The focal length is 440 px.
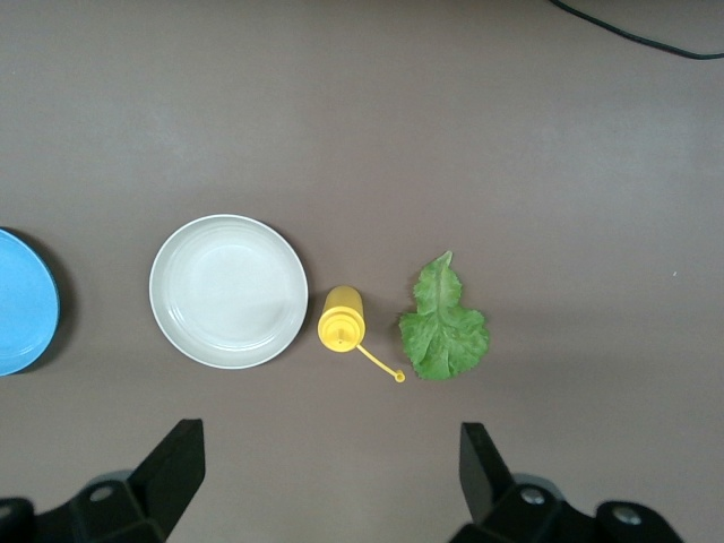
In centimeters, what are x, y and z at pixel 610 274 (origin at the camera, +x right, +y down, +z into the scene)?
(33.0, 0.1, 58.5)

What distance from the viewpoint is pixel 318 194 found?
1.833 ft

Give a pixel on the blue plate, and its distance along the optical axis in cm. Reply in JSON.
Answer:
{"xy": [20, 299], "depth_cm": 55.3}

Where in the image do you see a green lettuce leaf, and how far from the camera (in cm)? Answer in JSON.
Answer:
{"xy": [444, 328], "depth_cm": 57.7}

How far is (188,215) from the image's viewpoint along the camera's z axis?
21.95 inches

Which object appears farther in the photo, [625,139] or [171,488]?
[625,139]

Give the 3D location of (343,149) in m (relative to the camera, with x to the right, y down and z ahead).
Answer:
(-0.027, -0.156, 0.552)

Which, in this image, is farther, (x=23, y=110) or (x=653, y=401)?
(x=653, y=401)

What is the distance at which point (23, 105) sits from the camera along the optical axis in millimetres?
533

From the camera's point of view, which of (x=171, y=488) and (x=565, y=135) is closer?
(x=171, y=488)

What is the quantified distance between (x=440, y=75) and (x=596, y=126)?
0.21 meters

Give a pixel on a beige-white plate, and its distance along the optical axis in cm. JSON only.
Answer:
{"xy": [229, 290], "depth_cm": 56.6}

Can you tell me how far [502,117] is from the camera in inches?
21.70

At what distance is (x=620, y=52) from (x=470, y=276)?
33.7 centimetres

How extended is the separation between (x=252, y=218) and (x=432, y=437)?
15.22 inches

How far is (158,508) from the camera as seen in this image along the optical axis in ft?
0.38

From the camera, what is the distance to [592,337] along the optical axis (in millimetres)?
597

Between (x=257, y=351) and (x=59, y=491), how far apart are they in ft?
1.17

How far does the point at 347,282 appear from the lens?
0.58 metres

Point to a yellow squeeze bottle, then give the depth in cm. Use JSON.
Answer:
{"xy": [342, 318], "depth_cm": 43.4}

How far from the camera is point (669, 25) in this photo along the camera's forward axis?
0.54 m
